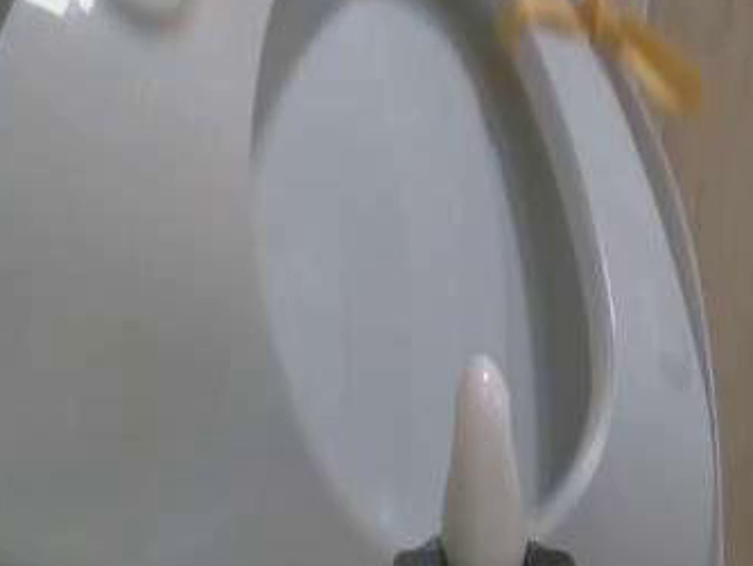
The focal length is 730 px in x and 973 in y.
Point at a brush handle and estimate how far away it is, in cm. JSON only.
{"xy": [478, 467], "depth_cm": 18.7}
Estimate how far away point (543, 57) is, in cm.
45.5
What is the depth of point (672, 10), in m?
1.02
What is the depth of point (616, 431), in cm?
36.9
